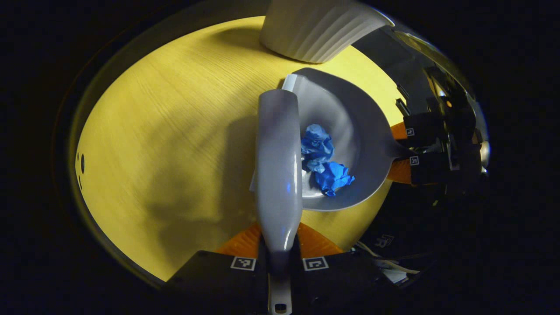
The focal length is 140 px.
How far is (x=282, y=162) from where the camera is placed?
10.8cm

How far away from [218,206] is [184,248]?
0.114m

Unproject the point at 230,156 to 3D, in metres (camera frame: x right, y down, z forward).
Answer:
(-0.061, -0.006, 0.169)

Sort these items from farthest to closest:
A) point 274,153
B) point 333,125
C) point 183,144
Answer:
point 333,125 → point 183,144 → point 274,153

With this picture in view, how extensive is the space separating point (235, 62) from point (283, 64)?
0.091 metres

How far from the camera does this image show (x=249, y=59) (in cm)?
19.0

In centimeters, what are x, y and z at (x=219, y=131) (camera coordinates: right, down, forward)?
(-7.8, -4.2, 16.7)

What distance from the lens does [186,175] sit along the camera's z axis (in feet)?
0.487

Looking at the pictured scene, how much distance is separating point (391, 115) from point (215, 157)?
1.444 feet

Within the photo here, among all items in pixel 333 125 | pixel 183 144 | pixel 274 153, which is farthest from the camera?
pixel 333 125

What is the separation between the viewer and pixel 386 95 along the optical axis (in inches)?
11.84

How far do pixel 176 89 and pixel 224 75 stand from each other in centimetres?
8.4

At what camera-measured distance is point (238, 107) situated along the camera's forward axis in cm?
17.7

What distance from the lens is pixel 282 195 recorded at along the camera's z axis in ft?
0.337

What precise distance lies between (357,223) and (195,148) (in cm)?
30.9

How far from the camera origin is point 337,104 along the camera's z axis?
0.213m

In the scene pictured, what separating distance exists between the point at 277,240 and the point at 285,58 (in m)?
0.327

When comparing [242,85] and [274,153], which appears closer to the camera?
[274,153]

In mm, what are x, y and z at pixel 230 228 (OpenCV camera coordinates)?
(-66, 104, 160)

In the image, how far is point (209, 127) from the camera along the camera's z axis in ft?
0.536

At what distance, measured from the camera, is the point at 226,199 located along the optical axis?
163 mm

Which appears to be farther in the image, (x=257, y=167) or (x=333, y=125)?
(x=333, y=125)

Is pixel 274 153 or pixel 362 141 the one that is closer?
pixel 274 153
